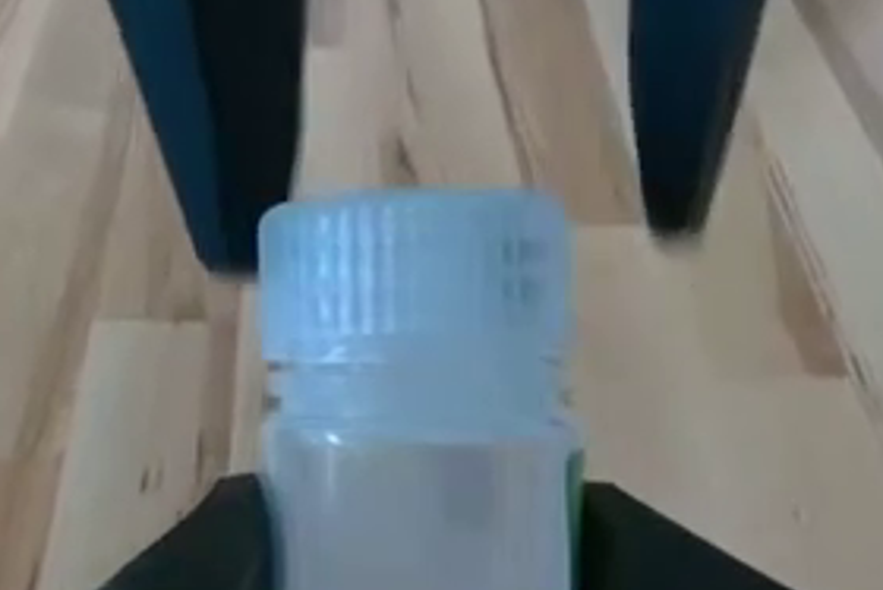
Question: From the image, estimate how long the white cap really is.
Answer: Around 31 mm

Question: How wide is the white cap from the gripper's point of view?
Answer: Around 15 mm

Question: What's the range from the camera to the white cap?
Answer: Around 98 mm

